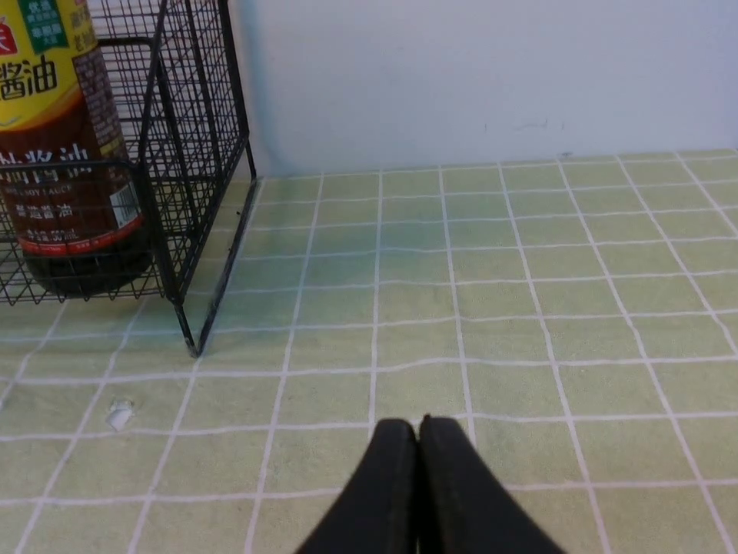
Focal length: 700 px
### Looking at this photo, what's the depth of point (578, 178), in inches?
21.7 in

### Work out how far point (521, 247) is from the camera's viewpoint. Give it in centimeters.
47.1 cm

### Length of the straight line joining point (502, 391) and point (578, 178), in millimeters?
258 mm

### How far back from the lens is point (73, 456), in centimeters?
34.2 cm

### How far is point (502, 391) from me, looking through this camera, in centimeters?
35.6 cm

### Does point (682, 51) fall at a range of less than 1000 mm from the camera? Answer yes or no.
yes

